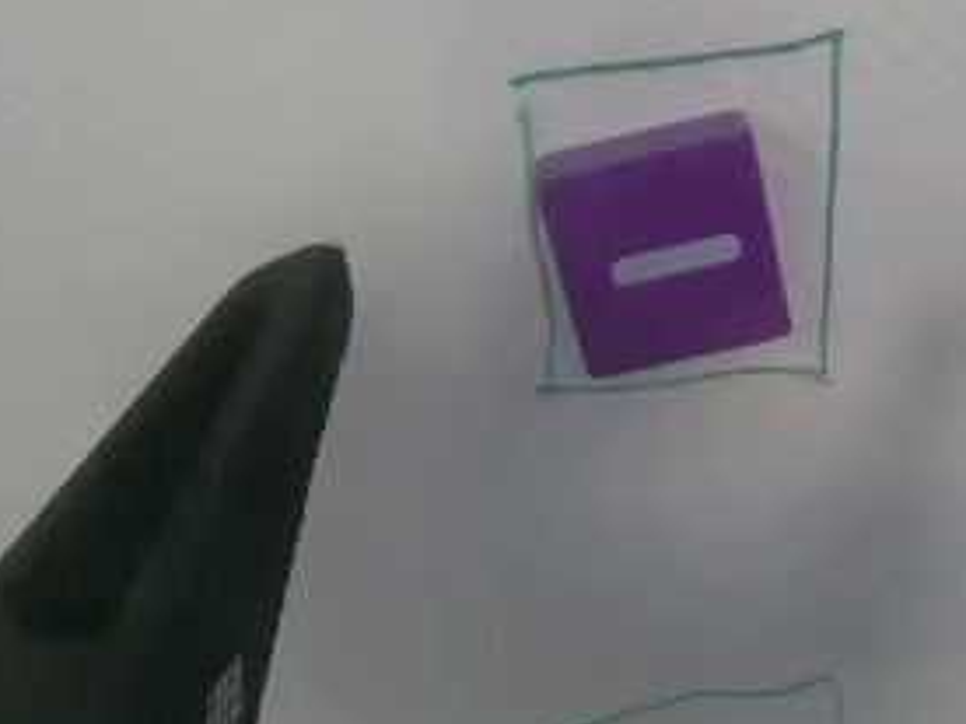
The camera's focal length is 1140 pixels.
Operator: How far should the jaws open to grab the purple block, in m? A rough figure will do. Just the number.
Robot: 0.03
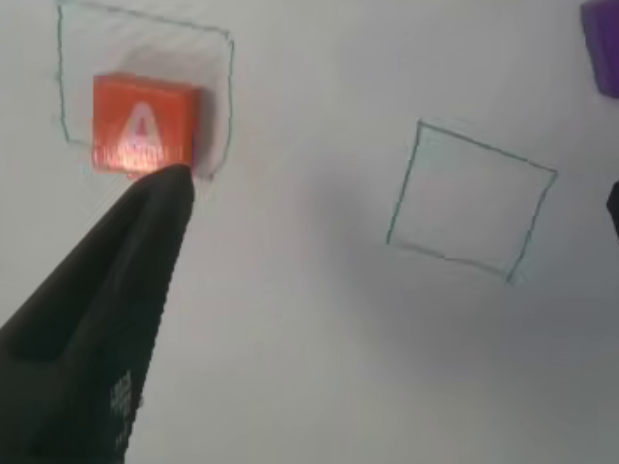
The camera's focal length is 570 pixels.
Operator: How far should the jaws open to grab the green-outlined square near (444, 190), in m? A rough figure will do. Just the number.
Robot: 0.05
